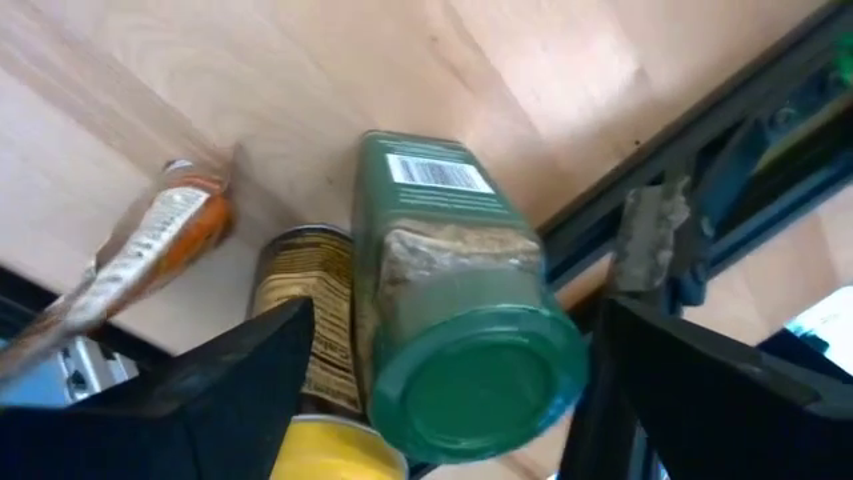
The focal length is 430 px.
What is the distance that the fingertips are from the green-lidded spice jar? About 3.0 centimetres
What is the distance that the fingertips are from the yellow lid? About 4.3 centimetres
